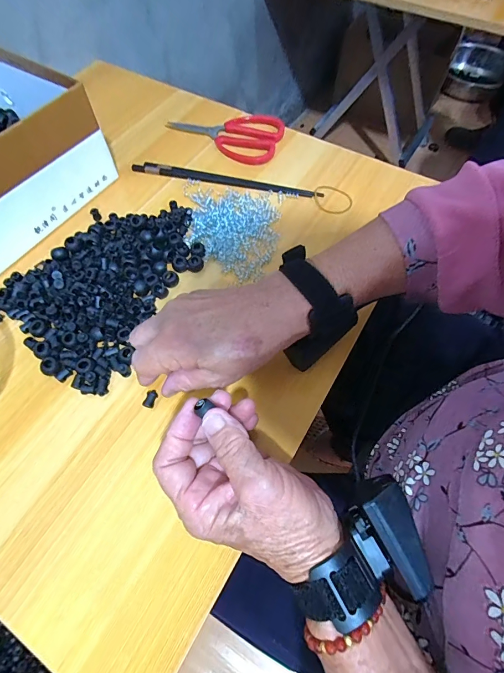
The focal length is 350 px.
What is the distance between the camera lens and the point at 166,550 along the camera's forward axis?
265 mm

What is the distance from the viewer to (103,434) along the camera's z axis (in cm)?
30.3

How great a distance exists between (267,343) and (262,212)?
228mm

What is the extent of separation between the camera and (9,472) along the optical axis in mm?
284

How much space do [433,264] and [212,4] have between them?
86.4 centimetres

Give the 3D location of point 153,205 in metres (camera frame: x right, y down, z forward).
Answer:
(-0.122, -0.161, 0.430)

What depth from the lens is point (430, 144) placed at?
1.33 m

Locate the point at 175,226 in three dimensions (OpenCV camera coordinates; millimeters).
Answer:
(-89, -127, 402)

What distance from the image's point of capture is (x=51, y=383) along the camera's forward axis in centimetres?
31.9

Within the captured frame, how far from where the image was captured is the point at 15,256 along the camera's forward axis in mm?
387

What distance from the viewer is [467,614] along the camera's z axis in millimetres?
219

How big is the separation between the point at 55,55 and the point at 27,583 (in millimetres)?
721

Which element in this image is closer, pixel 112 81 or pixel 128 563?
pixel 128 563

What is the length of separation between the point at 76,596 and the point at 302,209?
0.43m

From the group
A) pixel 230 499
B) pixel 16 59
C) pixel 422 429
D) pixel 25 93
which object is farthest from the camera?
pixel 25 93

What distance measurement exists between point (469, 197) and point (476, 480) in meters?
0.20

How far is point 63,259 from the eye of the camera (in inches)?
14.50

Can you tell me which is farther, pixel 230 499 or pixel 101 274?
pixel 101 274

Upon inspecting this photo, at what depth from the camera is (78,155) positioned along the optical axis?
0.40 m

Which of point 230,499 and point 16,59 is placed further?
point 16,59

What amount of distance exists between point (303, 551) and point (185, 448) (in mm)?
97

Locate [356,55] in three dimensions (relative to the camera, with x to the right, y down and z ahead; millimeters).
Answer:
(375, -1009, 1250)

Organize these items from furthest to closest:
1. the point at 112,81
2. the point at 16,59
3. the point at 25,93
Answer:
the point at 112,81, the point at 25,93, the point at 16,59
